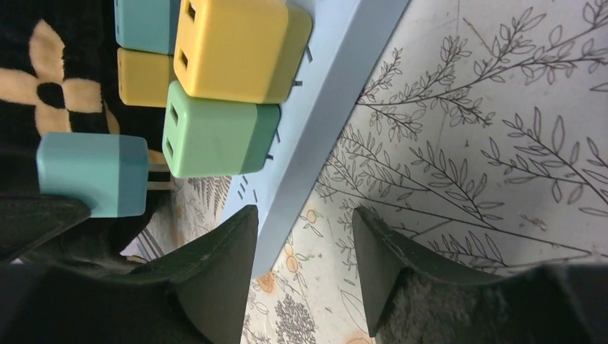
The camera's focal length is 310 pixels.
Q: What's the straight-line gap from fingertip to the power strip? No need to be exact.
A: about 8 cm
